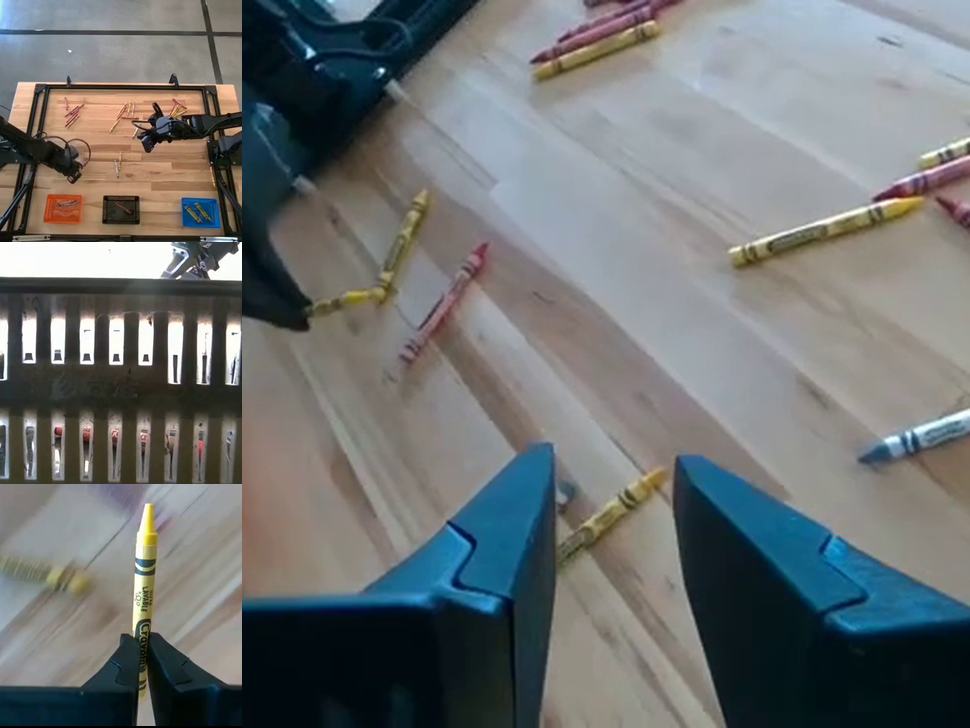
Between the point at (793, 344) and the point at (853, 541), the nearer to the camera turns out to be the point at (853, 541).
The range from the camera to the loose yellow crayon located at (613, 508) is 32 cm.
The real-world distance between the point at (793, 344) and the loose yellow crayon located at (613, 508) is approximately 12 cm.
In camera coordinates, the point at (272, 83) has a depth of 48 cm.
